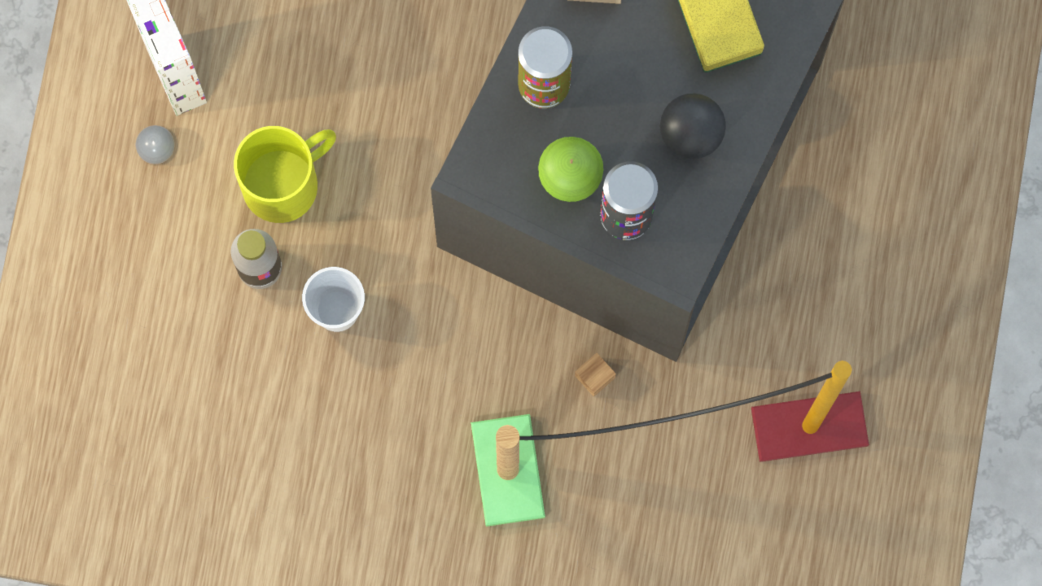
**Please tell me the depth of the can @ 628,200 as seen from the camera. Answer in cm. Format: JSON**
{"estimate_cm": 339}

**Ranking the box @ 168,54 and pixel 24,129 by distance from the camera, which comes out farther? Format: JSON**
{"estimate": "pixel 24,129"}

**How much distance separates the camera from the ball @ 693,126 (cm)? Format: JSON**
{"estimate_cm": 347}

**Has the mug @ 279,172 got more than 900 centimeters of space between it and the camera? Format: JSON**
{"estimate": false}

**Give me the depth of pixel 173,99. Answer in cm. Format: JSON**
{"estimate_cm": 378}

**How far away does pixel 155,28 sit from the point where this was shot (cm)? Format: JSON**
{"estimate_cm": 366}

